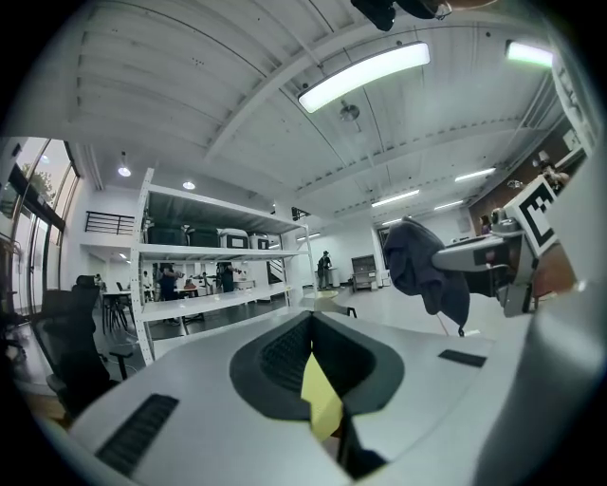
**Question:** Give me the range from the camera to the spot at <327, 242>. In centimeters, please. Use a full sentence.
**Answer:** Along the camera's viewing axis, the spot at <327, 242> is 543.9 cm out.

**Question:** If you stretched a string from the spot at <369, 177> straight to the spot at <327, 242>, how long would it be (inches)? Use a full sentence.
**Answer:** distance from the spot at <369, 177> to the spot at <327, 242> is roughly 121.3 in

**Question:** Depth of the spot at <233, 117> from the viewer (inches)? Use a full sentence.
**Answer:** In this image, the depth of the spot at <233, 117> is roughly 42.3 in.

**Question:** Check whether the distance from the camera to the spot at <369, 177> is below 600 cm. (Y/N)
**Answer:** Y

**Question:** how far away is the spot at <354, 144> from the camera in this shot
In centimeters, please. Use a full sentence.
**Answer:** Seen from the camera, the spot at <354, 144> lies at a depth of 186.5 cm.

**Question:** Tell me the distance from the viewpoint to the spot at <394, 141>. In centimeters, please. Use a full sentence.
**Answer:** Relative to the camera, the spot at <394, 141> sits at a depth of 177.3 cm.

